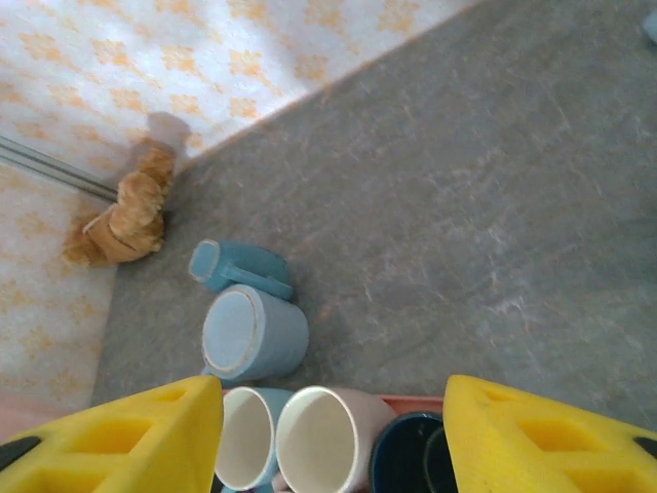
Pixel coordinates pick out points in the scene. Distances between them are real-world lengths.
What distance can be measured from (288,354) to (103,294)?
59.4cm

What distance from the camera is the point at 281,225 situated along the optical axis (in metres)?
0.569

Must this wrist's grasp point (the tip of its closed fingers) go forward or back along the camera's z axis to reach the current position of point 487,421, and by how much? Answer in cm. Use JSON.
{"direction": "back", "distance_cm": 2.3}

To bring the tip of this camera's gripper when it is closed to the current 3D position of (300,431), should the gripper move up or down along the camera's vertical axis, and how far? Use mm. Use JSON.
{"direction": "down", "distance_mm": 124}

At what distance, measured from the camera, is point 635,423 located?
0.280 m

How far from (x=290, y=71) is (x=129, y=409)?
0.593 meters

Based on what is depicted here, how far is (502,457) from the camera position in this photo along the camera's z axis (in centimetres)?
6.4

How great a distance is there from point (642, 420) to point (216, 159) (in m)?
0.684

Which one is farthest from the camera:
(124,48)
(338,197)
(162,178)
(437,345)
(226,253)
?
(162,178)

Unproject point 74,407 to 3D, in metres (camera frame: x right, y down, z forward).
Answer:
(-0.489, 0.311, 0.753)

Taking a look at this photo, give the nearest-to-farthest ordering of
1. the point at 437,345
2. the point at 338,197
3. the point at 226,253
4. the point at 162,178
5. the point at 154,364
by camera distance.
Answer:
the point at 437,345 < the point at 226,253 < the point at 338,197 < the point at 154,364 < the point at 162,178

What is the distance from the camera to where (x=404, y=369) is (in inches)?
15.51

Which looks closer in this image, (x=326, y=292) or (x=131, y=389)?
(x=326, y=292)

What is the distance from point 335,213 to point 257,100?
26.4 centimetres

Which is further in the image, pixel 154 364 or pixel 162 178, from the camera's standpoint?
pixel 162 178

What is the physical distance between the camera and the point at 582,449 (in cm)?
6.6

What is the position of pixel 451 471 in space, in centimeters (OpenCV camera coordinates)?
(9.8, 19.0, 33.1)

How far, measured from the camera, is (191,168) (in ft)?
2.558

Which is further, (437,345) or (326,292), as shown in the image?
(326,292)

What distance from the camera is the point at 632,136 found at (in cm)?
33.8

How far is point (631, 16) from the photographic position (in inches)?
14.58

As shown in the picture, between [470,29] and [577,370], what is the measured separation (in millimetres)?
394

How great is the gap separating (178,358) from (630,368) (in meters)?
0.565

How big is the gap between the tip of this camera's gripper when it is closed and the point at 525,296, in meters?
0.307

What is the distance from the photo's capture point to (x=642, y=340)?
292 mm

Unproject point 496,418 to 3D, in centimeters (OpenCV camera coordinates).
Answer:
(2.8, 3.0, 6.9)

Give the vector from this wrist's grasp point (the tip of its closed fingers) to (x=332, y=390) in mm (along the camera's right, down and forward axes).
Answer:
(-1, 80, 220)
